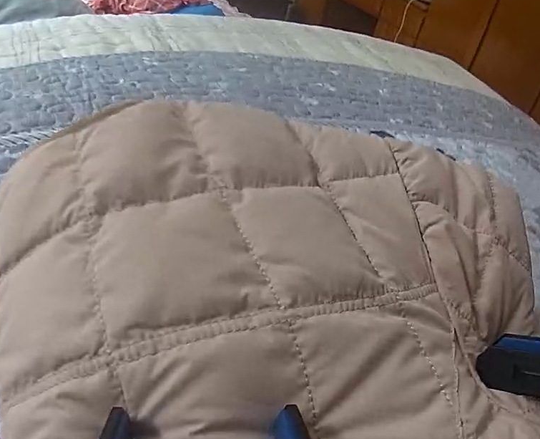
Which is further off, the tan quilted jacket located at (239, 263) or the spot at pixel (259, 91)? Probably the spot at pixel (259, 91).
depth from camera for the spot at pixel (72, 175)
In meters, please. The depth is 0.158 meters.
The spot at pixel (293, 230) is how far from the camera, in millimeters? Estimated at 158 millimeters.
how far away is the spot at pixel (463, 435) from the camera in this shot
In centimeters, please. Approximately 12.3 centimeters.
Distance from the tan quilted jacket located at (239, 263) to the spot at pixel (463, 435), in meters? My estimate is 0.095 meters.
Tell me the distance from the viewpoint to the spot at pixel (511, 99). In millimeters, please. Estimated at 1626 millimeters.
